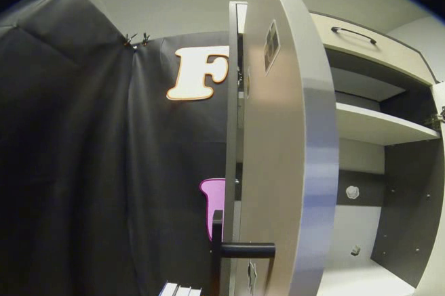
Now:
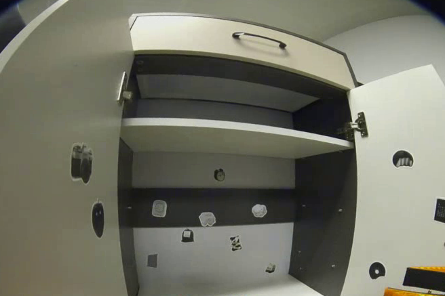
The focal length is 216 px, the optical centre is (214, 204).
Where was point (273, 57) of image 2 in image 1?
[368, 51]
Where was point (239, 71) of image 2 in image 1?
[343, 60]
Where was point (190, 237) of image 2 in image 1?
hidden
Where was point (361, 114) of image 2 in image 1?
[444, 107]
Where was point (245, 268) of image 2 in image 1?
[333, 249]
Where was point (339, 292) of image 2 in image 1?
[419, 275]
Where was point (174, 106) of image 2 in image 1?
hidden
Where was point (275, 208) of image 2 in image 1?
[365, 192]
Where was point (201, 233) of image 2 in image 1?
hidden
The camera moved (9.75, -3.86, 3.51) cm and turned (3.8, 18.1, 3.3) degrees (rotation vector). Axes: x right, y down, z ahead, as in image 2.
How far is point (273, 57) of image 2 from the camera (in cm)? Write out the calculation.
Match in image 1: (368, 51)
Lens distortion: too large to triangulate
Depth by eye ≈ 32.6 cm
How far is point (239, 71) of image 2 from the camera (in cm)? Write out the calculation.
Match in image 1: (343, 60)
Lens distortion: too large to triangulate
Depth by eye ≈ 36.5 cm
